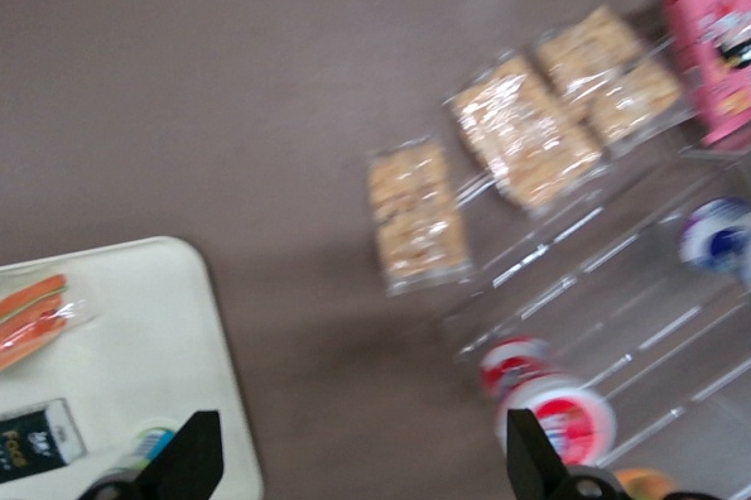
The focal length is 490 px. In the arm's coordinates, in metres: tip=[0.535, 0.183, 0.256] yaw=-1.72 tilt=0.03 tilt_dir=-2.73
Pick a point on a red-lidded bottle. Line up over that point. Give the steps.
Red-lidded bottle: pixel (558, 418)
Where the gripper would land: (382, 274)
Gap right in the image ≈ 0.095 m
Gap up in the image ≈ -0.055 m
Image right, in the arm's axes = (cos(yaw), sin(yaw)) = (cos(-1.72), sin(-1.72)) = (-0.149, -0.989)
Image up, in the arm's axes = (-sin(yaw), cos(yaw)) = (0.989, -0.149)
Move = gap right × image right + gap up × image up = 0.095 × (-0.149, -0.989) + (-0.055) × (0.989, -0.149) = (-0.069, -0.086) m
New position = tip + move = (0.535, 0.183) + (-0.069, -0.086) = (0.466, 0.097) m
Distance to move = √((-0.069)² + (-0.086)²) = 0.110 m
Lined up already (within 0.02 m)? 0.110 ≥ 0.02, so no
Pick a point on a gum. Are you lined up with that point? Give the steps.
Gum: pixel (141, 446)
Where the gripper would land: (382, 274)
Gap right in the image ≈ -0.208 m
Gap up in the image ≈ -0.151 m
Image right, in the arm's axes = (cos(yaw), sin(yaw)) = (cos(-1.72), sin(-1.72)) = (-0.149, -0.989)
Image up, in the arm's axes = (-sin(yaw), cos(yaw)) = (0.989, -0.149)
Move = gap right × image right + gap up × image up = -0.208 × (-0.149, -0.989) + (-0.151) × (0.989, -0.149) = (-0.118, 0.228) m
New position = tip + move = (0.535, 0.183) + (-0.118, 0.228) = (0.417, 0.411) m
Distance to move = √((-0.118)² + 0.228²) = 0.257 m
Lined up (within 0.02 m)? 0.257 ≥ 0.02, so no
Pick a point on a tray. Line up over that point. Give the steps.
Tray: pixel (141, 335)
Where the gripper would land: (382, 274)
Gap right in the image ≈ -0.209 m
Gap up in the image ≈ -0.060 m
Image right, in the arm's axes = (cos(yaw), sin(yaw)) = (cos(-1.72), sin(-1.72)) = (-0.149, -0.989)
Image up, in the arm's axes = (-sin(yaw), cos(yaw)) = (0.989, -0.149)
Move = gap right × image right + gap up × image up = -0.209 × (-0.149, -0.989) + (-0.060) × (0.989, -0.149) = (-0.028, 0.216) m
New position = tip + move = (0.535, 0.183) + (-0.028, 0.216) = (0.507, 0.399) m
Distance to move = √((-0.028)² + 0.216²) = 0.218 m
Lined up already (within 0.02 m)? 0.218 ≥ 0.02, so no
